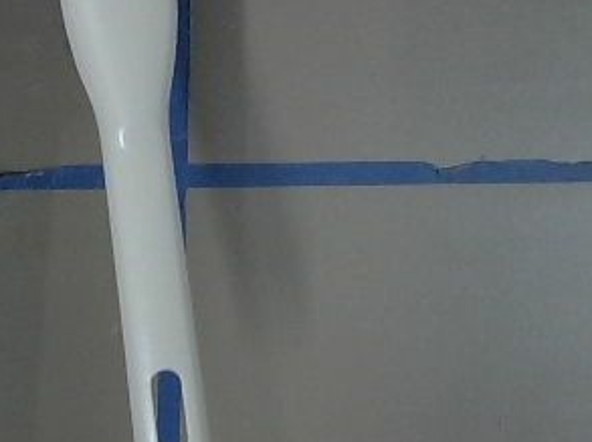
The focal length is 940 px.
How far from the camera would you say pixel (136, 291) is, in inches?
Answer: about 12.0 in
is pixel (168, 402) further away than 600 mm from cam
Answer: no
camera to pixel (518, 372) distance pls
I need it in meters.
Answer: about 0.438 m
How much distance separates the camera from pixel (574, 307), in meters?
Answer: about 0.436 m
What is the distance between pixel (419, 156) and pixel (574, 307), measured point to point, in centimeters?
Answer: about 10.3 cm
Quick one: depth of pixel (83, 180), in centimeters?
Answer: about 36.2 cm
